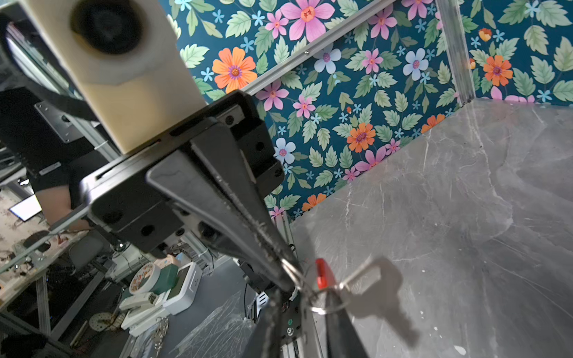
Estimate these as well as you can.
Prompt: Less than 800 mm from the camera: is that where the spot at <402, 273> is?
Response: yes

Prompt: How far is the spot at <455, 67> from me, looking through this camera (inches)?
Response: 28.0 in

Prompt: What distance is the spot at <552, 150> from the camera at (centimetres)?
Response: 42.5 cm

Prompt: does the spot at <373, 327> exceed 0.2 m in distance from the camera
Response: yes

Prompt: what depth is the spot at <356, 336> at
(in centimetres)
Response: 7.0 cm

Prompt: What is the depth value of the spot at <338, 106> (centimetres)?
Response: 72.9 cm

